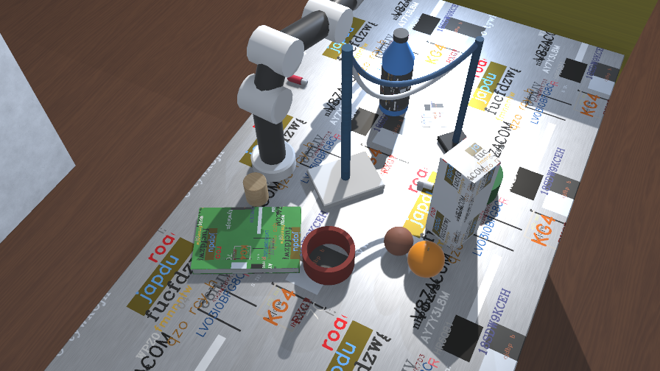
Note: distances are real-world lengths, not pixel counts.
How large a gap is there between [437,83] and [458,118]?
0.674 feet

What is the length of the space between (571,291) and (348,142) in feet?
4.154

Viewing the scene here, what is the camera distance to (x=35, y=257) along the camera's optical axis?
2.110 meters

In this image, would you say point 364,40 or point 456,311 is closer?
point 456,311

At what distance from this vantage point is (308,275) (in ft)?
3.553

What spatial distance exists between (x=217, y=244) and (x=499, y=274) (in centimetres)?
51.0

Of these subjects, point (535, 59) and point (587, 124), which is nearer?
point (587, 124)

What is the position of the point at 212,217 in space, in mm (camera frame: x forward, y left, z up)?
(1139, 221, -60)

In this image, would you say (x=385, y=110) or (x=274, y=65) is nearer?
(x=274, y=65)

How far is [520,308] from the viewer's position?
3.427 ft

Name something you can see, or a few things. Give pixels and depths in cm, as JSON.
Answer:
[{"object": "box", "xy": [461, 192], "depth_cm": 98.2}, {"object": "cylinder", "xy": [255, 189], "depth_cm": 113.5}, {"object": "book", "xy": [247, 241], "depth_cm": 110.8}]

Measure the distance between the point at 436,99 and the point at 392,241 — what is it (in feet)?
1.353

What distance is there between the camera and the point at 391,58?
119.5 cm

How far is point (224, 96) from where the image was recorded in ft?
8.399

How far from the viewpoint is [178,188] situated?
7.476ft

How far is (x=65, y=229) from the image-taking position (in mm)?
2177

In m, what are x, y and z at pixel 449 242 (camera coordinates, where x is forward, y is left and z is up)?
(1.103, -0.218, -0.104)

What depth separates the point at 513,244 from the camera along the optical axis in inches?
44.04
